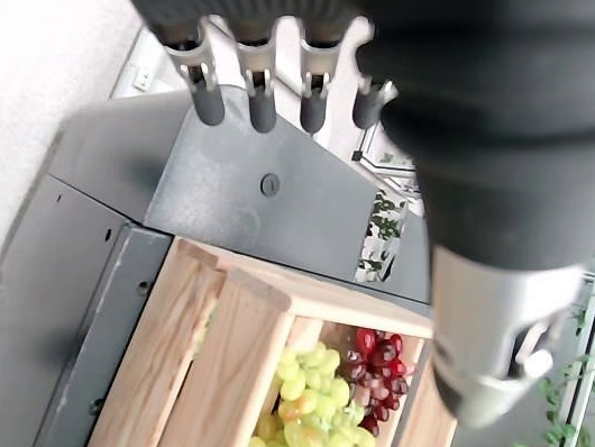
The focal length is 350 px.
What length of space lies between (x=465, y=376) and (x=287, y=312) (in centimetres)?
11.2

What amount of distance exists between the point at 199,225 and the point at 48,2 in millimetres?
568

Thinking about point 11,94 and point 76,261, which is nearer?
point 76,261

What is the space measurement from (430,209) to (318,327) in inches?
6.20

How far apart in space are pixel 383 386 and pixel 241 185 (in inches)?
11.91

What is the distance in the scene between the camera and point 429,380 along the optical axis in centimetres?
45.8

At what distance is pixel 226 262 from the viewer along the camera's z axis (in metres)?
0.231

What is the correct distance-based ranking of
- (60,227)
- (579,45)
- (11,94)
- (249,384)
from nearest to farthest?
(579,45) → (249,384) → (60,227) → (11,94)

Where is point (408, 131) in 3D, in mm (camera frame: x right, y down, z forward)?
(19, -16, 61)

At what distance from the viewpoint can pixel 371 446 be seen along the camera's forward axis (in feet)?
1.226

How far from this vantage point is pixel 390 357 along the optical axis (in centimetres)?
42.3

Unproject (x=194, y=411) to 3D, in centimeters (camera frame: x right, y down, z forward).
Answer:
(-5.9, 10.8, 20.1)

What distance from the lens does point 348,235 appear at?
1.431 feet

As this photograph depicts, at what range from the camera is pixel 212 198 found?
295mm

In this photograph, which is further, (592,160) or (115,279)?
(115,279)

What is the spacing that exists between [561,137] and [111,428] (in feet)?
0.969

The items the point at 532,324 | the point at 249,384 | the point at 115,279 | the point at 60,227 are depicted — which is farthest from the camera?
the point at 60,227

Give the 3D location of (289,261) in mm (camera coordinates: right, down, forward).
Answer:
(-9, 39, 365)

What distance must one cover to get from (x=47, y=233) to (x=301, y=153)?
31.3 centimetres

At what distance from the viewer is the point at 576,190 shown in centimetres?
5.0

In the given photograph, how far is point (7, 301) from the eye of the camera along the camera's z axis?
443mm

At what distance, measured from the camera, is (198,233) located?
289mm

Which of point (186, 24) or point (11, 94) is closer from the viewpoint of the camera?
point (186, 24)
